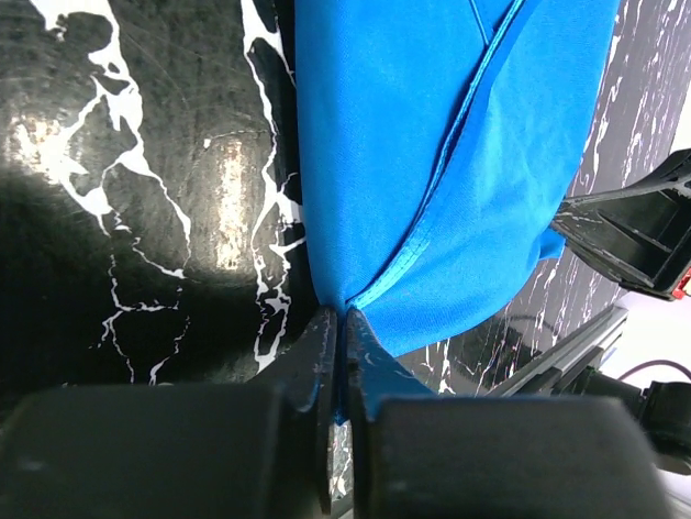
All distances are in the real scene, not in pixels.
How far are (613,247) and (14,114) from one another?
0.302 m

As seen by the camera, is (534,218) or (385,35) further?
(534,218)

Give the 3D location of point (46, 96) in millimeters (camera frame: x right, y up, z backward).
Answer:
(-56, 31, -80)

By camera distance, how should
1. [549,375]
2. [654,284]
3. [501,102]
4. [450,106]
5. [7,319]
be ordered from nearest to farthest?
[7,319] < [450,106] < [501,102] < [654,284] < [549,375]

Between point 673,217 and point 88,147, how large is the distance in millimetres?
315

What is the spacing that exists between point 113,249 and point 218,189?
29 millimetres

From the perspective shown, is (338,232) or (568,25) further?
(568,25)

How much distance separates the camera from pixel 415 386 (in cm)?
8.4

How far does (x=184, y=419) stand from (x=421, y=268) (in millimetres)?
147

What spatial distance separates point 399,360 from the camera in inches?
3.85

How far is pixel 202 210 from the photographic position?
0.109m

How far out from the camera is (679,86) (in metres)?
0.557

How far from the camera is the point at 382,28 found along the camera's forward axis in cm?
13.3

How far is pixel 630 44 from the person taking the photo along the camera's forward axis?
0.347 meters

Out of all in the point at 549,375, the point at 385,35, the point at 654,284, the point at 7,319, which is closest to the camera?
the point at 7,319

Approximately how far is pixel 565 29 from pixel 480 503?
244mm

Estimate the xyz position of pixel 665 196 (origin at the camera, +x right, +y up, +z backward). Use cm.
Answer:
(20.1, 4.0, -26.4)

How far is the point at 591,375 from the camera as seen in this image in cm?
49.8

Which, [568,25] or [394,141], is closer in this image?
[394,141]

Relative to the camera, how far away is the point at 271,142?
4.68 inches

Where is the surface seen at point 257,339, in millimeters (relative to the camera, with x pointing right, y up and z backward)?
(-27, -25, -133)

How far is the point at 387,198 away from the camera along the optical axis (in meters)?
0.152

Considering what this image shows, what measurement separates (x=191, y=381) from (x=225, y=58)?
85 millimetres
